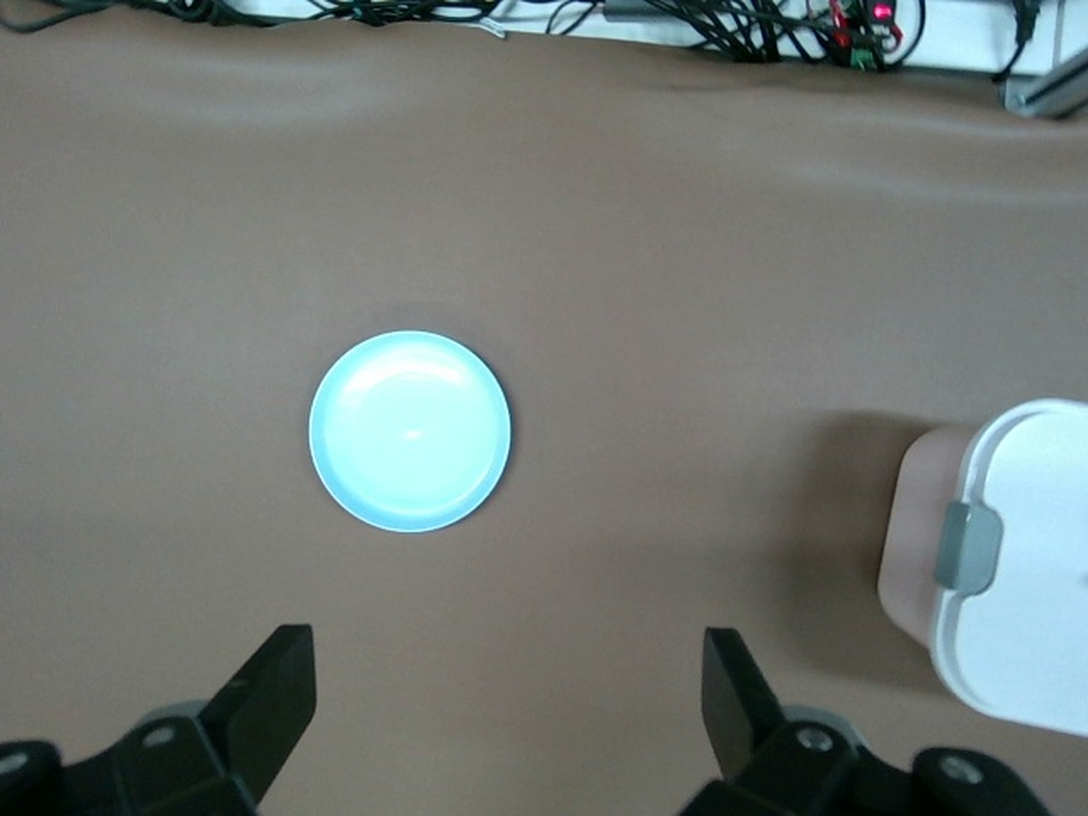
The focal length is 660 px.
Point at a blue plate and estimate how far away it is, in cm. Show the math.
Pixel: (410, 415)
Endpoints: (310, 431), (509, 431)
Size in the image = 509 - 310 = 199 px
Physical size ~ 18.5 cm
Distance from the camera = focal length * physical size / size in the image = 660 * 18.5 / 199 = 61.4 cm
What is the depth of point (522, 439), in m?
0.63
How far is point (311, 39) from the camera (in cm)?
62.1
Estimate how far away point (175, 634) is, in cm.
62.5
